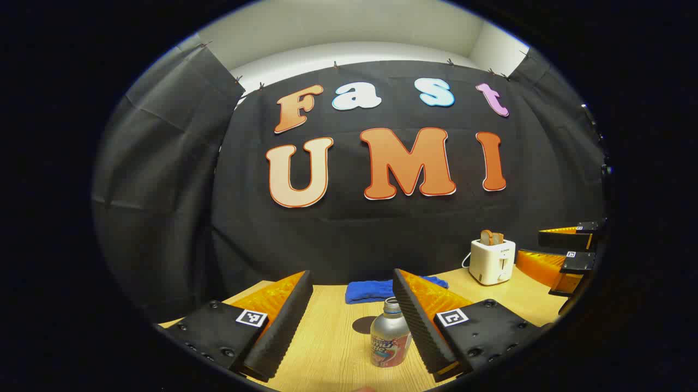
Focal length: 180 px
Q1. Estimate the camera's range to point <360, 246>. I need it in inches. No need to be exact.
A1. 25

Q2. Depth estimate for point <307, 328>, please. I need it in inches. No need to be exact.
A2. 13

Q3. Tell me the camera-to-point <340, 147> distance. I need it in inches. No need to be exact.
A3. 26

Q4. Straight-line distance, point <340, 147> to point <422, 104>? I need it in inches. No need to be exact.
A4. 18

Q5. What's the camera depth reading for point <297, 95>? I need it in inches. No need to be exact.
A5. 29

